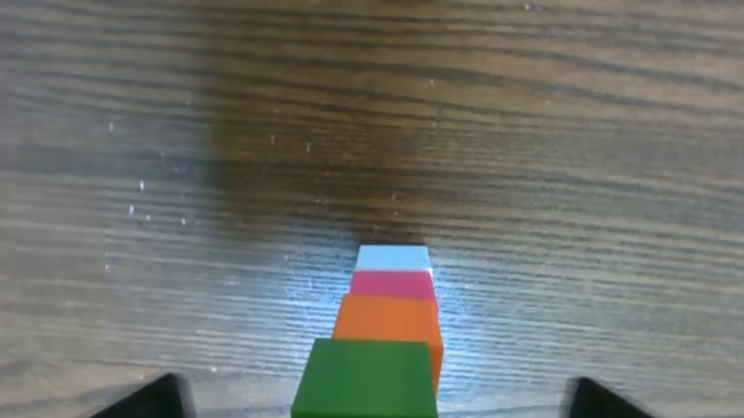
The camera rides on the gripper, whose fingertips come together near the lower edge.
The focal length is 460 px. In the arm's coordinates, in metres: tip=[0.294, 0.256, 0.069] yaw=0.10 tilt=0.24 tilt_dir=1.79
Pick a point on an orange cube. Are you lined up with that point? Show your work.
Orange cube: pixel (377, 317)
Spot straight below the gripper: (374, 399)
Error right in the picture ≈ 0.000 m
Error up in the picture ≈ 0.011 m
Picture right, in the arm's axes = (cos(yaw), sin(yaw)) = (cos(0.10), sin(0.10)) = (0.995, 0.100)
Picture up, in the arm's axes = (-sin(yaw), cos(yaw)) = (-0.100, 0.995)
Move = error right * picture right + error up * picture up = 0.000 * (0.995, 0.100) + 0.011 * (-0.100, 0.995) = (-0.001, 0.011) m
Goal = tip + move = (0.294, 0.256) + (-0.001, 0.011) = (0.293, 0.267) m
Length of the move = sqrt((-0.001)^2 + 0.011^2) = 0.011 m
Lined up (within 0.02 m)? 0.011 < 0.02, so yes
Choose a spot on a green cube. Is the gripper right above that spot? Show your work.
Green cube: pixel (364, 413)
Spot straight below the gripper: (374, 399)
Error right in the picture ≈ -0.001 m
Error up in the picture ≈ 0.006 m, ignoring height (the point only appears below the landing spot because of the viewpoint)
Picture right, in the arm's axes = (cos(yaw), sin(yaw)) = (cos(0.10), sin(0.10)) = (0.995, 0.100)
Picture up, in the arm's axes = (-sin(yaw), cos(yaw)) = (-0.100, 0.995)
Move = error right * picture right + error up * picture up = -0.001 * (0.995, 0.100) + 0.006 * (-0.100, 0.995) = (-0.002, 0.006) m
Goal = tip + move = (0.294, 0.256) + (-0.002, 0.006) = (0.292, 0.262) m
Length of the move = sqrt((-0.002)^2 + 0.006^2) = 0.006 m
Lined up (within 0.02 m)? 0.006 < 0.02, so yes
